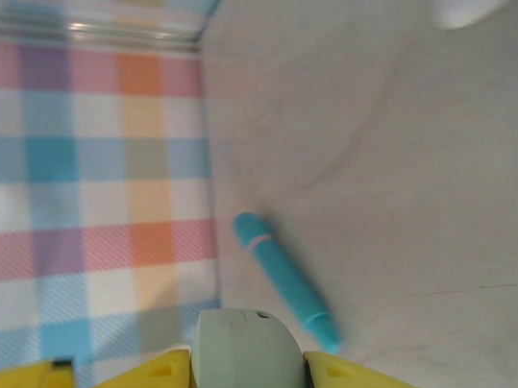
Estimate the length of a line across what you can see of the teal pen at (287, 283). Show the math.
Physical size ≈ 3.6 cm
Edges: (277, 291), (302, 273)
Apparent size = √((302 - 277)² + (291 - 273)²) = 31 px
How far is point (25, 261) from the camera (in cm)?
68.5
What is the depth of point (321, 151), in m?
0.393
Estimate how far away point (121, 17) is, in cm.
72.1
